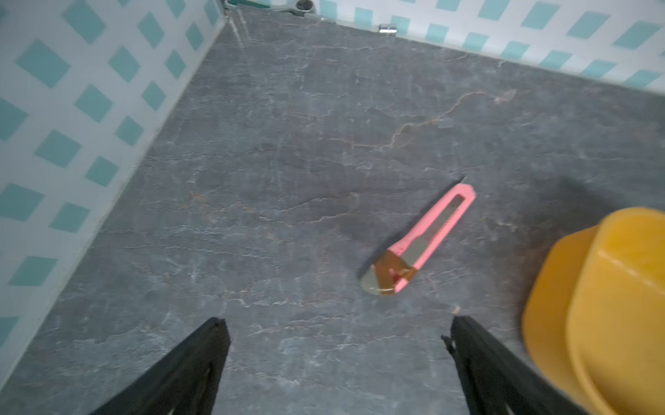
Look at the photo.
<question>Which way is the pink plastic utility knife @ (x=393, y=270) from the gripper, left or right?</question>
<answer>Right</answer>
<question>Is the small green square @ (x=68, y=221) on the left or right of the gripper as seen in the photo?</question>
<answer>Left</answer>
<question>Estimate the distance between the camera and the pink plastic utility knife.</question>
<answer>Approximately 226 mm</answer>
<question>What's the along-axis gap between the gripper tips and the small green square @ (x=68, y=221)?</question>
<answer>Approximately 160 mm</answer>
